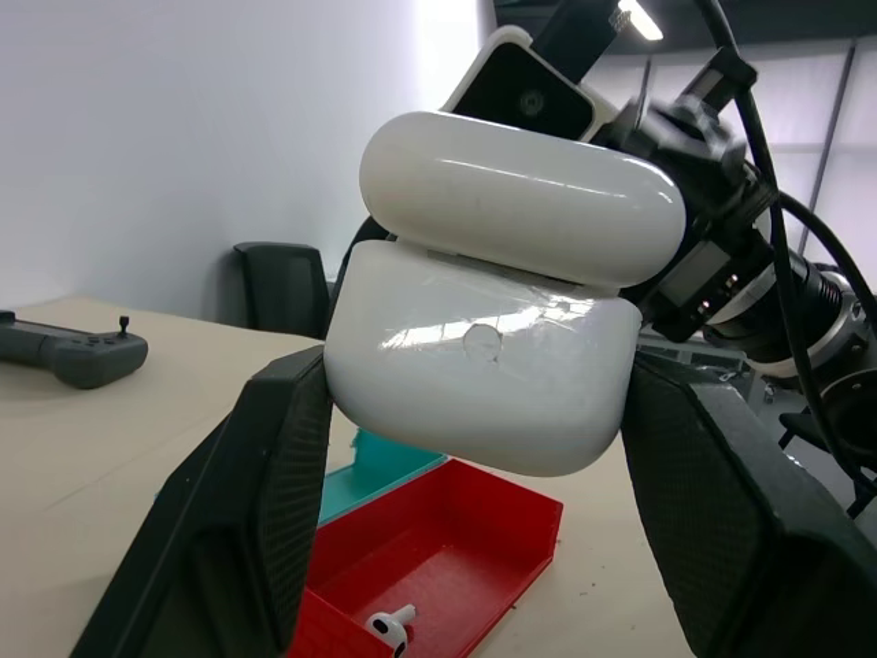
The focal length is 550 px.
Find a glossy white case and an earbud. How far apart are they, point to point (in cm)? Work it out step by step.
Glossy white case: at (488, 363), depth ≈ 8.7 cm
Earbud: at (381, 624), depth ≈ 21.9 cm
Gap in the image plane ≈ 11.8 cm
Depth gap = 21.9 - 8.7 = 13.2 cm
Straight-line distance = √(gap in the image plane² + depth gap²) = √(11.8² + 13.2²) = 17.7 cm
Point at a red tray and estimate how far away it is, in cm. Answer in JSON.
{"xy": [452, 544], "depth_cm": 33.4}
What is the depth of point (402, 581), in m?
0.295
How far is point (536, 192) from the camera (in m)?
0.081
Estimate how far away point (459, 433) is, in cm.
8.7
